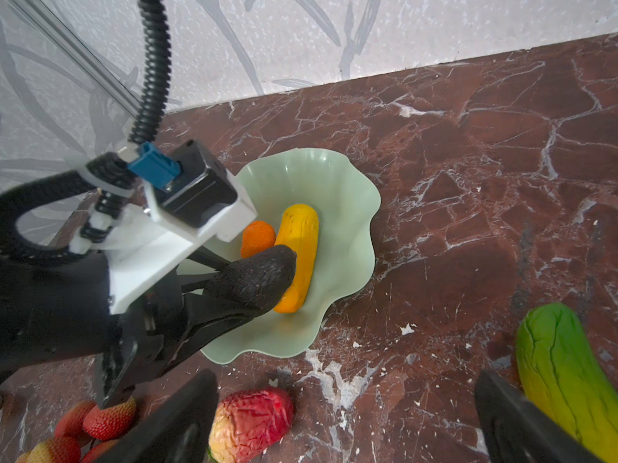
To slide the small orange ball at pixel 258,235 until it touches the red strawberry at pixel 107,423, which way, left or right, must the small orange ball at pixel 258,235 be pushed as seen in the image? left
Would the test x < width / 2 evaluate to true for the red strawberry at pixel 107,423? yes
